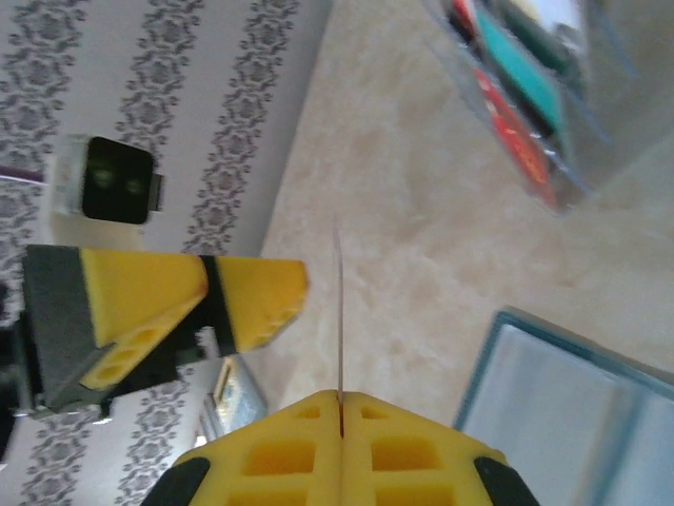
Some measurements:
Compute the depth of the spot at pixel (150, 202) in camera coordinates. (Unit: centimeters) 23.3 centimeters
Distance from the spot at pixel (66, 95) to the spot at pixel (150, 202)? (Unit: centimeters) 44.7 centimeters
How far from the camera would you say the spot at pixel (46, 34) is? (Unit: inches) 20.7 inches
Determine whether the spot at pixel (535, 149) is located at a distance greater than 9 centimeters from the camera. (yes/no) yes
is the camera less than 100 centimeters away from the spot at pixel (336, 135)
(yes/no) yes
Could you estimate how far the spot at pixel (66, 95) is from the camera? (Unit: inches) 21.6 inches
